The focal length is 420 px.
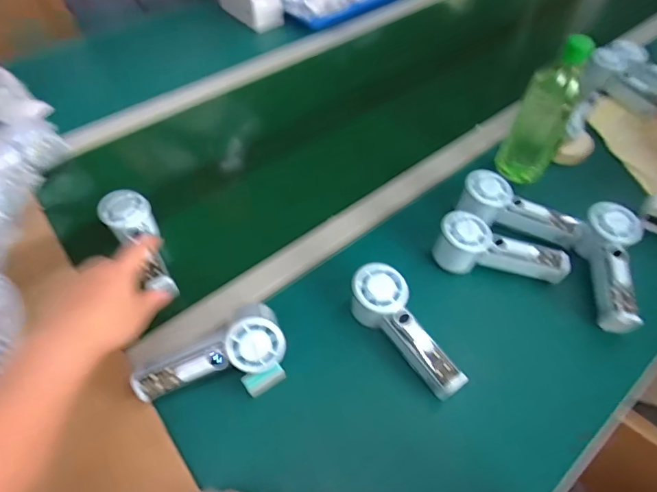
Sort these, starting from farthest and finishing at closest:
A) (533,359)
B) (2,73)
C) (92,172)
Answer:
(92,172), (2,73), (533,359)

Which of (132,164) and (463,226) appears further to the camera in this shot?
(132,164)

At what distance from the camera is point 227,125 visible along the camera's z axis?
4.129ft

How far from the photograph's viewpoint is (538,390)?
51.7 centimetres

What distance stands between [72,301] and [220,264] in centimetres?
116.3

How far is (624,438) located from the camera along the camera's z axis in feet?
2.388

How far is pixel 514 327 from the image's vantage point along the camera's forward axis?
0.525 m

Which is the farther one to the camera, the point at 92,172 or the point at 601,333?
the point at 92,172

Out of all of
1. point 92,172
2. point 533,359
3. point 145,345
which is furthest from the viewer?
point 92,172

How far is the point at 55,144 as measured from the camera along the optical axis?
65.0cm

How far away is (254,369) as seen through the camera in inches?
16.59

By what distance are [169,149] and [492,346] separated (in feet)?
3.873

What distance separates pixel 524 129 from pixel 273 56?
1.725ft

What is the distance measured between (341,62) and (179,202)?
2.480 ft

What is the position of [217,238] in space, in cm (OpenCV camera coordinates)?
(-39.4, -2.8, 148.3)

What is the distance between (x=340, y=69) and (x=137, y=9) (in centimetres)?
50.5

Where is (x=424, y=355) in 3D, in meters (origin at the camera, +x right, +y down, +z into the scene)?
(0.100, 0.113, 0.431)

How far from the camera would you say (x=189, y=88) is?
775 mm

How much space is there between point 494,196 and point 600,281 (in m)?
0.155

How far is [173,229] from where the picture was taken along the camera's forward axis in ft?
4.844

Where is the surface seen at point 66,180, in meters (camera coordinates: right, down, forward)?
(-0.435, -0.109, 0.694)

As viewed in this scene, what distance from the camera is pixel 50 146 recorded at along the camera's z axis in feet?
2.120

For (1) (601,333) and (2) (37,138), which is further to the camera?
(2) (37,138)
